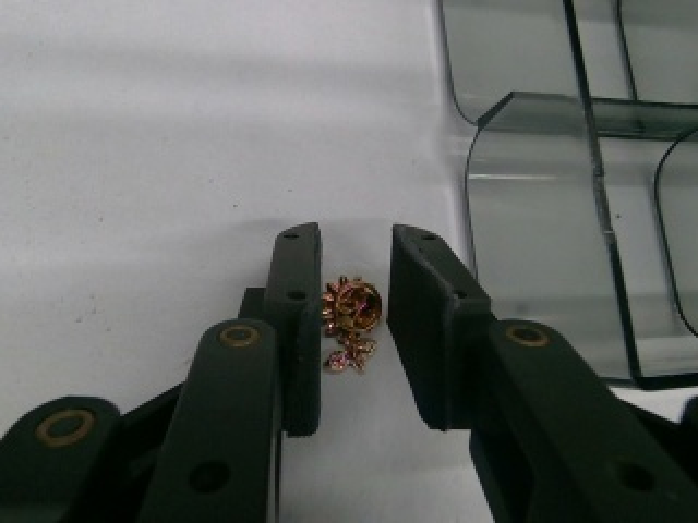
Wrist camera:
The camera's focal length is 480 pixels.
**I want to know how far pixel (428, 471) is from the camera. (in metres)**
0.111

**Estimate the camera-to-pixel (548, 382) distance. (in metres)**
0.062

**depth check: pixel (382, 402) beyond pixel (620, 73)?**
no

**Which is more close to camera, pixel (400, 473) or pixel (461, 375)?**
pixel (461, 375)

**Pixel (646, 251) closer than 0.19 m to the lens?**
yes

